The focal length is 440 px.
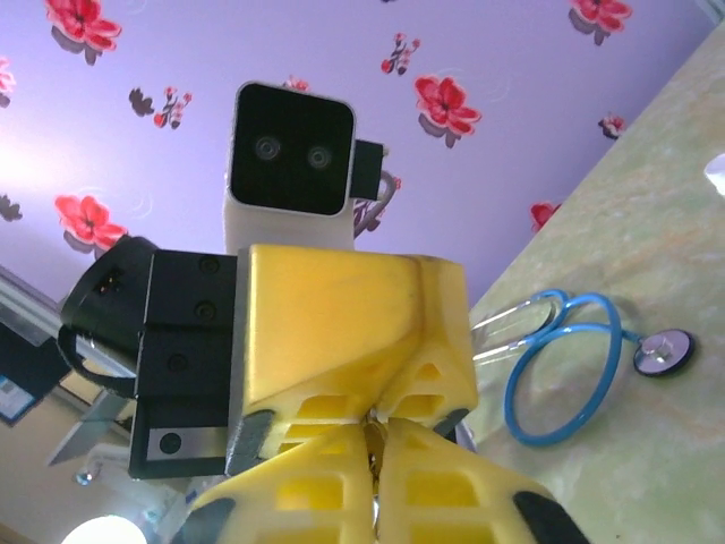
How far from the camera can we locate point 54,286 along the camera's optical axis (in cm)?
71.4

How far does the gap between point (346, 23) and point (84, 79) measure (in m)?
0.40

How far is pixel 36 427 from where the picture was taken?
77.85 inches

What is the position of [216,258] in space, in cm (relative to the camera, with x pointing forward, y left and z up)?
(14.2, 4.8, 0.4)

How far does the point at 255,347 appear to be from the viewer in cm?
8.0

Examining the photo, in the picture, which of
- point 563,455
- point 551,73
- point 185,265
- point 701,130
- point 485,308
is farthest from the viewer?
point 551,73

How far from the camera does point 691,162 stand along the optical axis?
1.520 feet

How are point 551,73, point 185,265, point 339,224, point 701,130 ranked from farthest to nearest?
point 551,73 > point 701,130 > point 339,224 > point 185,265

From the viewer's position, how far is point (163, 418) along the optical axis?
0.432 feet

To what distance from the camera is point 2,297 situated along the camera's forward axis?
26.75 inches

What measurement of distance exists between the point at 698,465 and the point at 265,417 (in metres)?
0.31

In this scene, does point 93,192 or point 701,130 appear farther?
point 93,192

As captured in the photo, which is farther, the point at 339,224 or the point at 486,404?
the point at 486,404

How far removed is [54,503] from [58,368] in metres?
1.74

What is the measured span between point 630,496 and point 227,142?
65.6cm

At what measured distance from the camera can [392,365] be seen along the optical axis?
2.99 inches

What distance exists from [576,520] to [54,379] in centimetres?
86.1

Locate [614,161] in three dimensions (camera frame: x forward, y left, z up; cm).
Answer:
(60.3, -34.3, 15.3)

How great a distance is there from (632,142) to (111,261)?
0.64m

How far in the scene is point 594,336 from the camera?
16.37 inches

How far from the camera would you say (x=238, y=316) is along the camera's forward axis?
98 millimetres

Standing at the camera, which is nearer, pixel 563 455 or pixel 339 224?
pixel 339 224

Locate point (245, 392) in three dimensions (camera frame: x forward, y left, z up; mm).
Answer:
(79, 22, -22)
